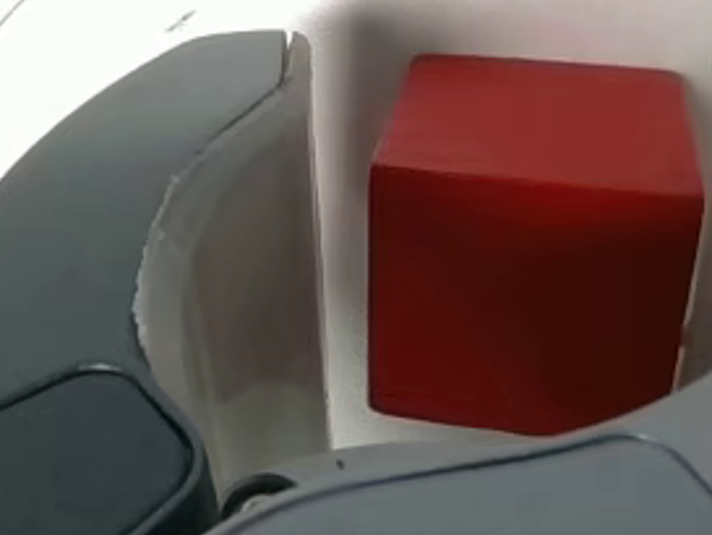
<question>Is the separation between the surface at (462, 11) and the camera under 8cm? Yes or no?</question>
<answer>No.</answer>
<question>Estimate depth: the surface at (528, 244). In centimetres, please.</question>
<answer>~12.7cm.</answer>
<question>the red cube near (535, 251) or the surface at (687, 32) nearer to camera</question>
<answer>The red cube near (535, 251).</answer>
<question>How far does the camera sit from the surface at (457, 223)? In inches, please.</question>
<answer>~5.0in.</answer>
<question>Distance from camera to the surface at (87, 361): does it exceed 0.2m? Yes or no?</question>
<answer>No.</answer>
